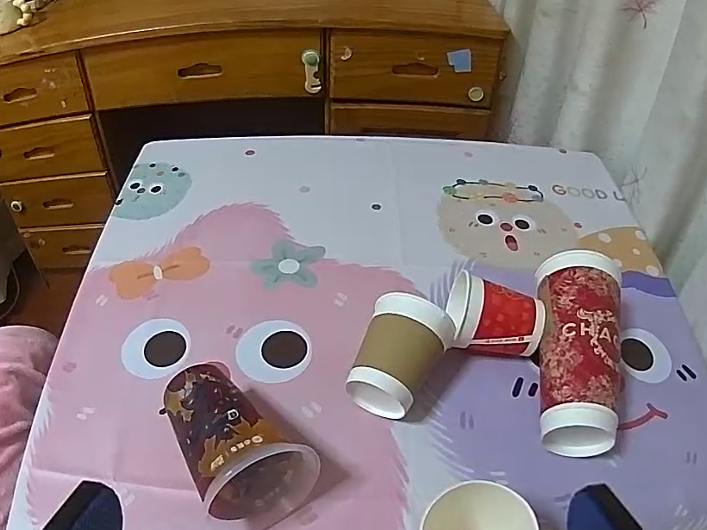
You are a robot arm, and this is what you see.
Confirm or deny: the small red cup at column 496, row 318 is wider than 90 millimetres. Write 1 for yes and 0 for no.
0
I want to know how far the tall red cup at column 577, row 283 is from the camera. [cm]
about 44.5 centimetres
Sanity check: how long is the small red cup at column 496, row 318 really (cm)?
about 9.1 centimetres
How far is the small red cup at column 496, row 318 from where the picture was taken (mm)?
about 446 millimetres
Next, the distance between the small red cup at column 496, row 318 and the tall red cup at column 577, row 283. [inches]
about 3.3 inches
